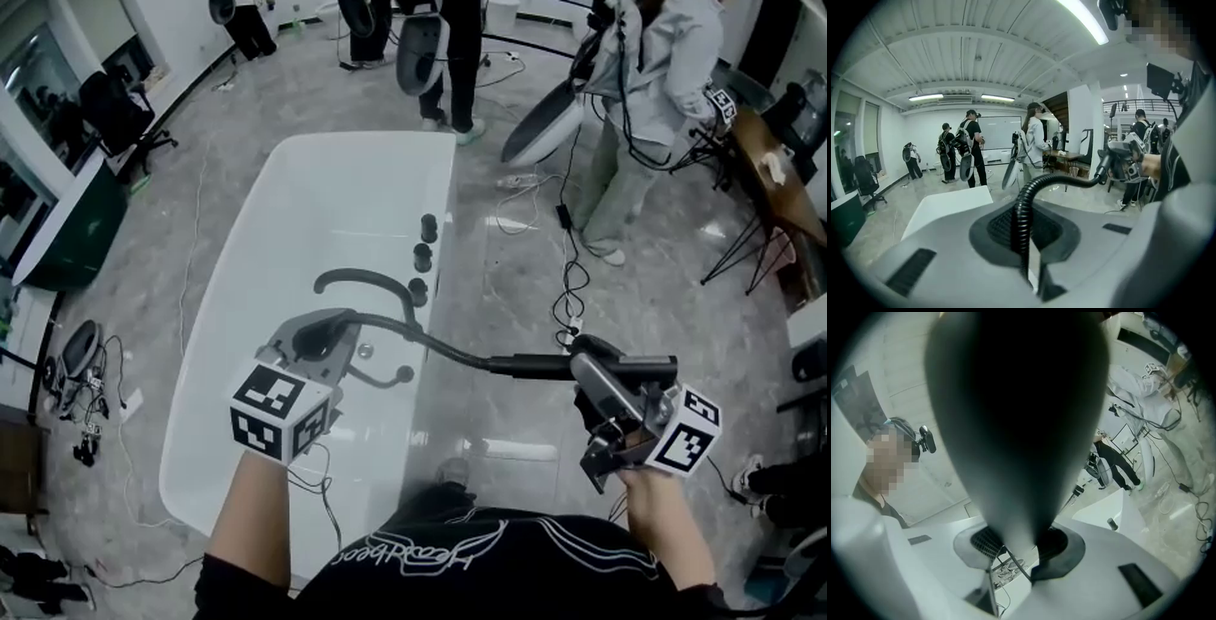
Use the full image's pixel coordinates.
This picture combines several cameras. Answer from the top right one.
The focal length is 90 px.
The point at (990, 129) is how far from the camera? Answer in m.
2.19
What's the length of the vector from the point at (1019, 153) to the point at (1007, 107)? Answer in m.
3.36
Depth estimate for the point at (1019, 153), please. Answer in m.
1.08
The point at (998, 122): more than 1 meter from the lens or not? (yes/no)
Yes.
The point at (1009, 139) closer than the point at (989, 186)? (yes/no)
No.
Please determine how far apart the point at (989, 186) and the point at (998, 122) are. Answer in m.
1.57
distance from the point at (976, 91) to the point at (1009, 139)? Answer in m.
2.12
